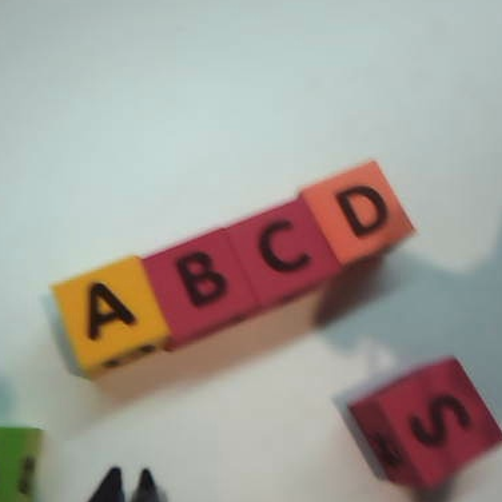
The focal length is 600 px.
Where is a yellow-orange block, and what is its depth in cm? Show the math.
Pixel: (115, 322)
Edges: (94, 269), (127, 358)
Apparent size = √((127 - 94)² + (358 - 269)²) = 95 px
Actual size ≈ 5.1 cm
Distance = focal length · actual size / apparent size = 600 · 5.1 / 95 = 32.2 cm
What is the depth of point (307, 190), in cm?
35.1
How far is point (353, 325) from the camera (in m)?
0.38
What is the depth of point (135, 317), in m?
0.33
